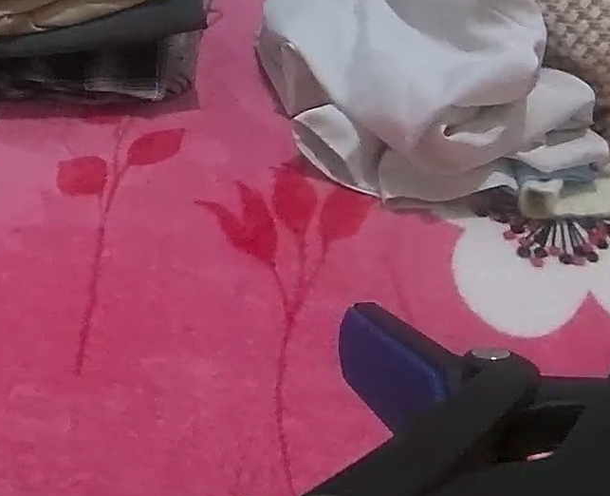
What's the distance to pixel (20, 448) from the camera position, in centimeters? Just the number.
35.5

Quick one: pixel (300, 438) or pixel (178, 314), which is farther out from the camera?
pixel (178, 314)

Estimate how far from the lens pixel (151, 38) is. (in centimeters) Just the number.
53.6

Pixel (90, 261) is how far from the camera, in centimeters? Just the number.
45.7

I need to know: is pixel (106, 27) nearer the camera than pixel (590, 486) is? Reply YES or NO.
NO

